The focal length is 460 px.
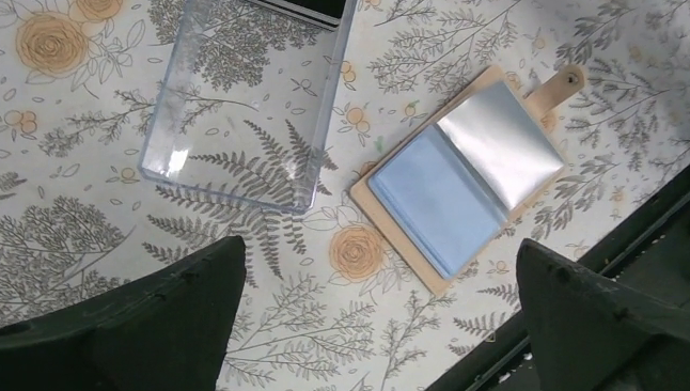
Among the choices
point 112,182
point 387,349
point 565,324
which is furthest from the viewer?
point 387,349

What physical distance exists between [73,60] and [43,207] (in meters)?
0.094

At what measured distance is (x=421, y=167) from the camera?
1.090 ft

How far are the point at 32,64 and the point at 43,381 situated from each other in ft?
0.979

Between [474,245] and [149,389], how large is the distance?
11.05 inches

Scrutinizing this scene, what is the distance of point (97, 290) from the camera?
29.9 centimetres

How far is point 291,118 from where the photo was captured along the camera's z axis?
1.072ft

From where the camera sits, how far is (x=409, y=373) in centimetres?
33.4

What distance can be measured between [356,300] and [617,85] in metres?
0.293

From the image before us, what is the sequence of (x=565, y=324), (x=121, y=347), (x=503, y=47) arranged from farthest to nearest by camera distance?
(x=503, y=47) > (x=565, y=324) > (x=121, y=347)

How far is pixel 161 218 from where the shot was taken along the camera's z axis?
30.8 centimetres

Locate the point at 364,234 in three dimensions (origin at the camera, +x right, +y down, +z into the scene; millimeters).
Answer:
(15, 28, 333)

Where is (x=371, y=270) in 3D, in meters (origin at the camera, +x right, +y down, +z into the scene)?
(0.019, 0.054, 0.332)

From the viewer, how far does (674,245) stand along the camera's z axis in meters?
0.383

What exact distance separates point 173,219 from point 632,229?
370 millimetres

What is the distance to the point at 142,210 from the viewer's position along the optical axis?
306mm

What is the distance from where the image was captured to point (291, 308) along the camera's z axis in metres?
0.320

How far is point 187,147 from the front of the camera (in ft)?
1.027

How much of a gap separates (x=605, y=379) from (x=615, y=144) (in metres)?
0.357

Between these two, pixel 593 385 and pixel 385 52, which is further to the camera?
pixel 385 52

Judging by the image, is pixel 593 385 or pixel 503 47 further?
pixel 503 47

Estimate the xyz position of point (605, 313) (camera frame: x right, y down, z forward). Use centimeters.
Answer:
(5.0, 2.3, 8.5)

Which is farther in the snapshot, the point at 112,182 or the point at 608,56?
the point at 608,56
